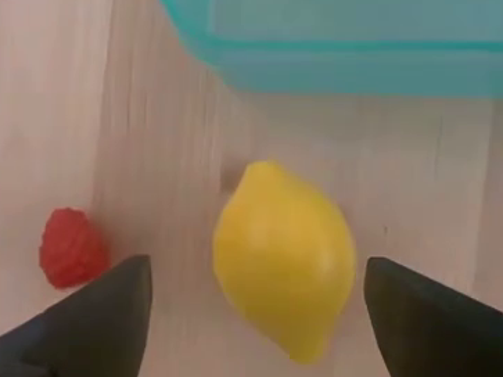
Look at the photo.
Report the distance the raspberry lies ahead of the fingertips along the gripper's heading.
3.9 centimetres.

In this wrist-cam shot, is the raspberry right of the fingers? (Y/N)
N.

How far is the yellow lemon displaced sideways from the gripper fingers?
Right by 0.7 centimetres.

what's the forward distance to the yellow lemon from the fingertips along the approach axis
1.4 centimetres.

